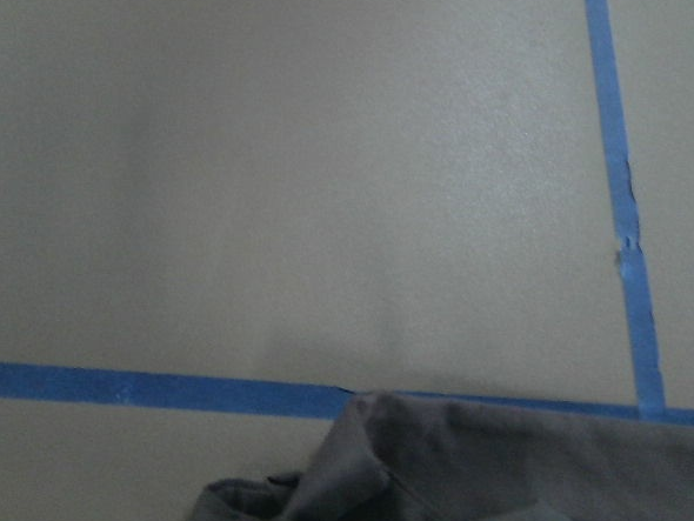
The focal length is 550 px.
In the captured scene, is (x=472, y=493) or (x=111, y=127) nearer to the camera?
(x=472, y=493)

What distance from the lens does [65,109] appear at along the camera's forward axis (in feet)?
0.624

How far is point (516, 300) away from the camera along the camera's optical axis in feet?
0.613

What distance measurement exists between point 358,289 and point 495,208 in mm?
59

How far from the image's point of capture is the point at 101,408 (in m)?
0.163

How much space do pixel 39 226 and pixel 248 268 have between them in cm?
7.0

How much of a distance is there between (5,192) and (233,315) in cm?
8.7

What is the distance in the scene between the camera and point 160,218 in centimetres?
18.2

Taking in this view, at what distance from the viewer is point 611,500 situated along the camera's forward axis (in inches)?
6.60

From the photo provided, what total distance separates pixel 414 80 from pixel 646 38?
103 millimetres

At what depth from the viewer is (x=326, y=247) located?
185 mm

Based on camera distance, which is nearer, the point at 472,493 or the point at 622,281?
the point at 472,493

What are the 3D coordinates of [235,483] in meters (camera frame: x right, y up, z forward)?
(-0.032, -0.065, 0.159)

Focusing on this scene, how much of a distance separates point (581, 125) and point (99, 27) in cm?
18.5

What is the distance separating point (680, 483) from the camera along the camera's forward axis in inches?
6.74

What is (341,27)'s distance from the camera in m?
0.212

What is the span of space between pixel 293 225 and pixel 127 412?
0.078 meters

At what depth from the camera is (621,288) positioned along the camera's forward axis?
0.631ft

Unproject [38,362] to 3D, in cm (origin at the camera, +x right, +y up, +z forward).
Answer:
(-9.4, -3.1, 16.5)

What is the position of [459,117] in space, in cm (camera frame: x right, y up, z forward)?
(4.2, 5.4, 20.6)

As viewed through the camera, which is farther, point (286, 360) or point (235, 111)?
point (235, 111)
